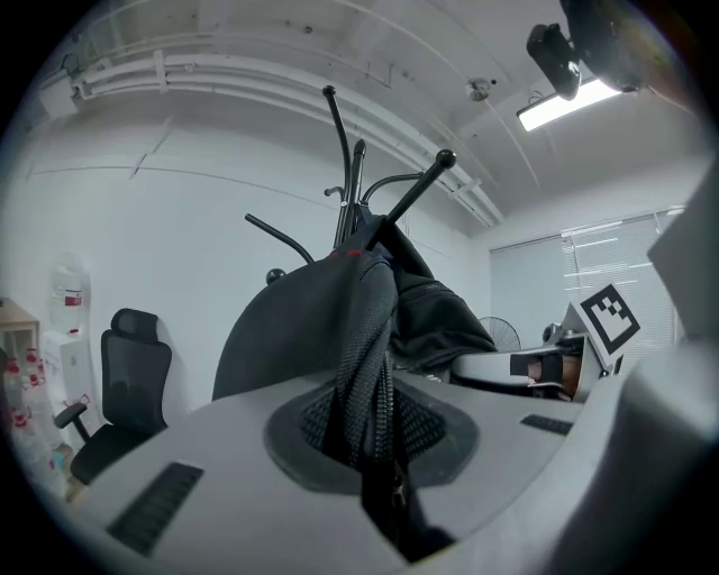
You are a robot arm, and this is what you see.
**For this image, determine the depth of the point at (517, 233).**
64.7 inches

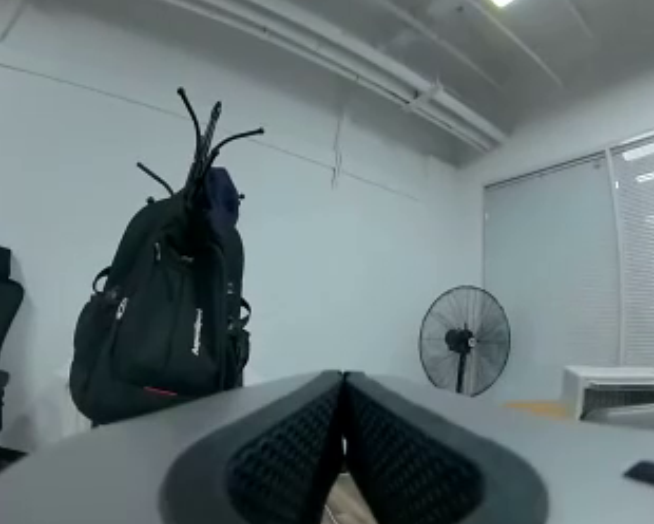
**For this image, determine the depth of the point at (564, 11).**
63.9 inches

